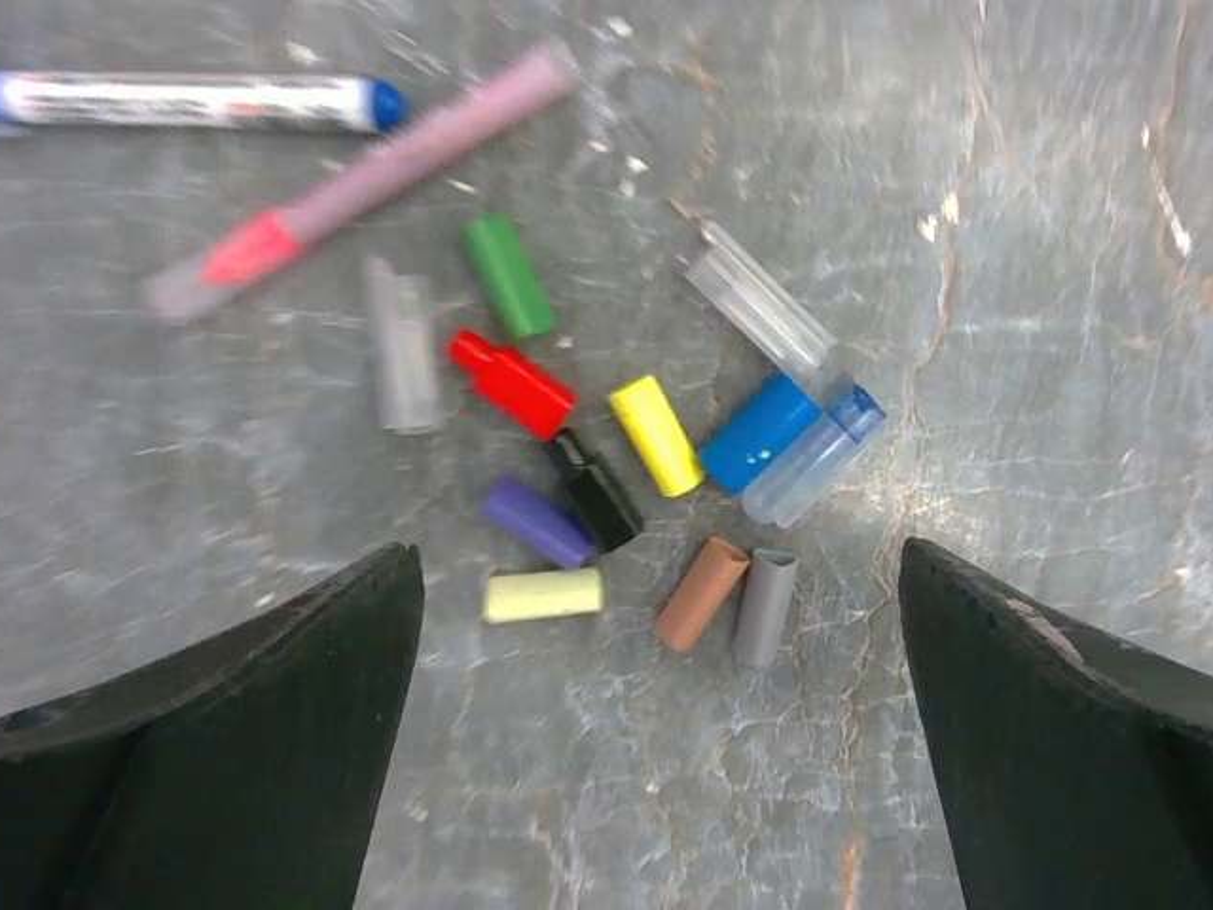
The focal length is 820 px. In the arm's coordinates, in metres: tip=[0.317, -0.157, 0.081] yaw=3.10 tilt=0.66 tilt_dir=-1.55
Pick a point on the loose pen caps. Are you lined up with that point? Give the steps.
Loose pen caps: at (656, 435)
Where the gripper would land if lowered vertically: (672, 475)
Gap right in the picture ≈ -0.003 m
Gap up in the picture ≈ 0.011 m
Picture right, in the arm's axes = (cos(yaw), sin(yaw)) = (cos(3.10), sin(3.10)) = (-0.999, 0.042)
Picture up, in the arm's axes = (-sin(yaw), cos(yaw)) = (-0.042, -0.999)
Move = gap right × picture right + gap up × picture up = -0.003 × (-0.999, 0.042) + 0.011 × (-0.042, -0.999) = (0.003, -0.011) m
New position = tip + move = (0.317, -0.157) + (0.003, -0.011) = (0.320, -0.168) m
Distance to move = √(0.003² + (-0.011)²) = 0.011 m
Lined up (within 0.02 m)? 0.011 < 0.02, so yes
